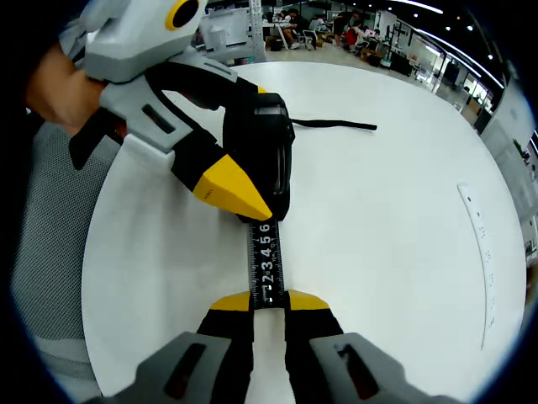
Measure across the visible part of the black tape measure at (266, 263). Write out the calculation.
Actual size ≈ 2.2 cm
Opposite edges: (249, 265), (281, 263)
Size in pixels = √((281 - 249)² + (265 - 263)²) = 32 px
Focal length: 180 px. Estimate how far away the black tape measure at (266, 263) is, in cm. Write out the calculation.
Depth = focal length × actual size / size in pixels = 180 × 2.2 / 32 = 12.4 cm
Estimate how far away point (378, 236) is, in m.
0.141
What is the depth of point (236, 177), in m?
0.097
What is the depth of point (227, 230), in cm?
15.1
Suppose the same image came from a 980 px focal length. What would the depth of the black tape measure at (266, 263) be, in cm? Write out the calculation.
Depth = focal length × actual size / size in pixels = 980 × 2.2 / 32 = 67.4 cm
